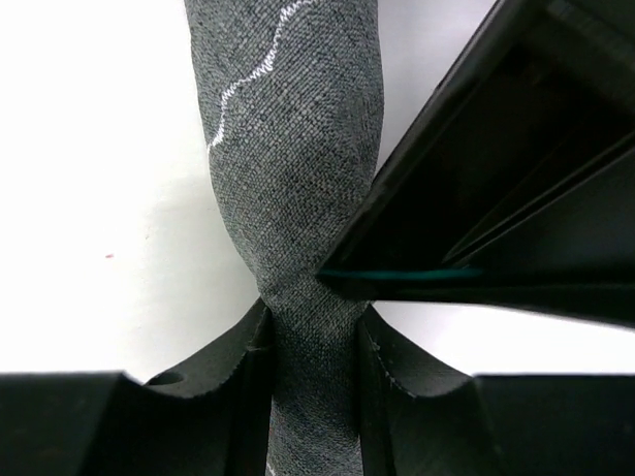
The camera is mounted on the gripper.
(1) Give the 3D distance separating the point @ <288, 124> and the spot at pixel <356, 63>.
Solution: approx. 2.4 centimeters
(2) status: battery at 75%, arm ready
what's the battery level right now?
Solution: 75%
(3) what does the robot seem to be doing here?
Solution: it seems to be gripping or handling a piece of grey fabric.
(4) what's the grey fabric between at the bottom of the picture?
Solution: the two black gripper fingers
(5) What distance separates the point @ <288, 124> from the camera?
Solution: approx. 9.8 centimeters
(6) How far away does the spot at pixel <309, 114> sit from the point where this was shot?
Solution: approx. 9.8 centimeters
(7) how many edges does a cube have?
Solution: a cube has 12 edges.
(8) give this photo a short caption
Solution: a close-up of dark grey fabric with pale stitching between black gripper fingers over a white surface.
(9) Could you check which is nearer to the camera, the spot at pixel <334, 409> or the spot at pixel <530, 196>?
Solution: the spot at pixel <530, 196>
